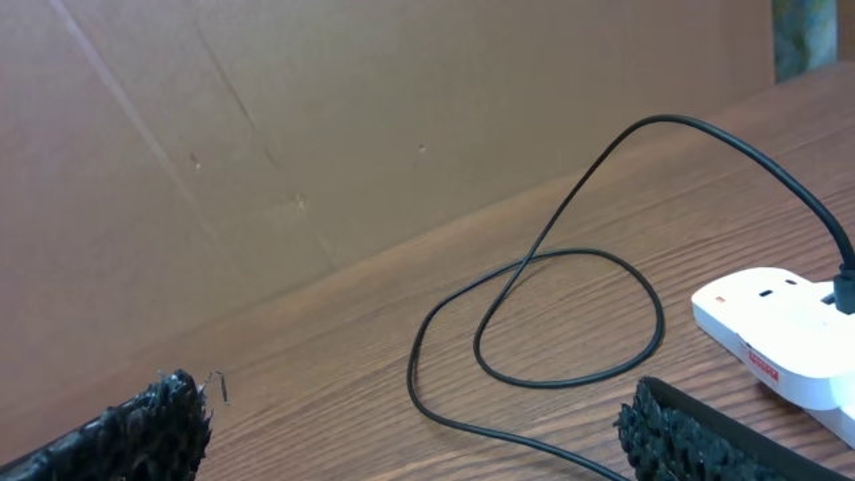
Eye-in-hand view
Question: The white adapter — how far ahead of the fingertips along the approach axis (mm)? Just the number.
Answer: 109

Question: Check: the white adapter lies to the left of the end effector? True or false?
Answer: false

